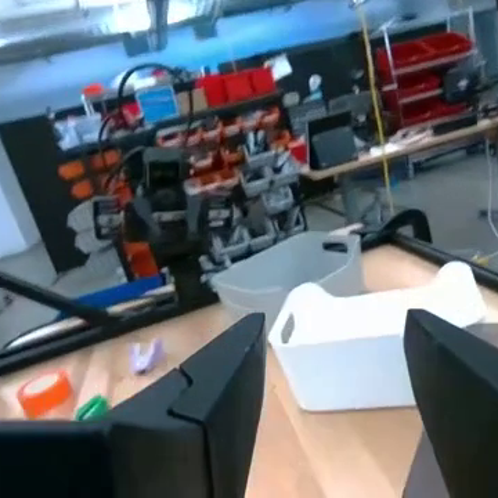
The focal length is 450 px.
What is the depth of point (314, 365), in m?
0.408
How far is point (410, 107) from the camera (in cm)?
443.9
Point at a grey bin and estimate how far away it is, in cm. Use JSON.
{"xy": [318, 257], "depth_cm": 74.0}
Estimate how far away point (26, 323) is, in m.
3.376
